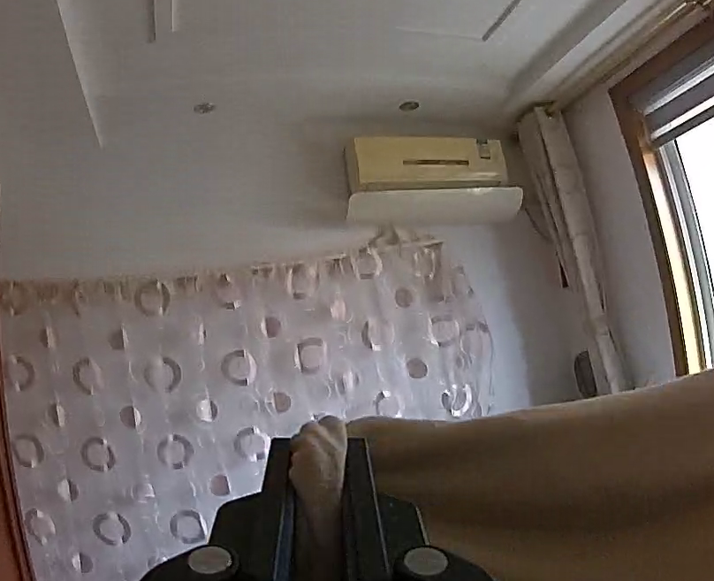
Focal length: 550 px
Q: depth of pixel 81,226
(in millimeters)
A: Approximately 2064 mm
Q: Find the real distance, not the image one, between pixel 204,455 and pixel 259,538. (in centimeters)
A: Approximately 210.5 cm
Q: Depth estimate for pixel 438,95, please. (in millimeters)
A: Approximately 2415 mm
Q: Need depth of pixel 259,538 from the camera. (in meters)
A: Approximately 0.085 m
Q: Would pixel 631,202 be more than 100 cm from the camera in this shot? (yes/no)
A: Yes
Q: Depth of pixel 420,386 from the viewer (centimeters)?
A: Approximately 235.2 cm
